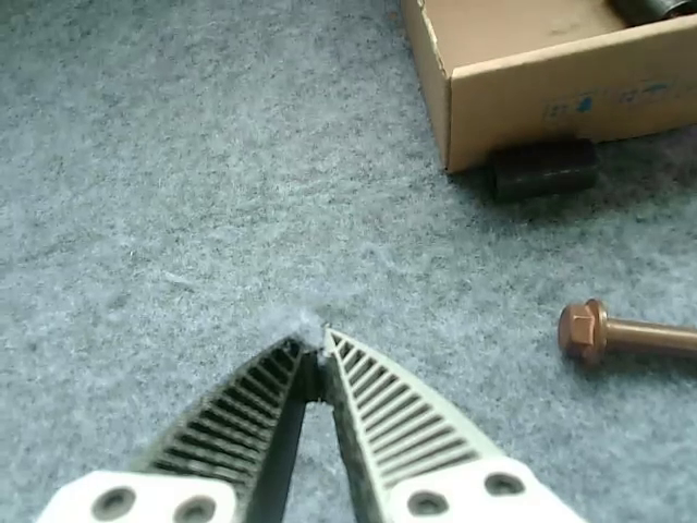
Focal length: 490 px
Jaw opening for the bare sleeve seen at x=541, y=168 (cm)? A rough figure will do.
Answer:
2 centimetres
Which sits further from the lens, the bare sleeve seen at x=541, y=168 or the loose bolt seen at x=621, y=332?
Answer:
The bare sleeve
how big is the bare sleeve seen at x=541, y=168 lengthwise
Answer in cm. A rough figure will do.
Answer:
3 centimetres
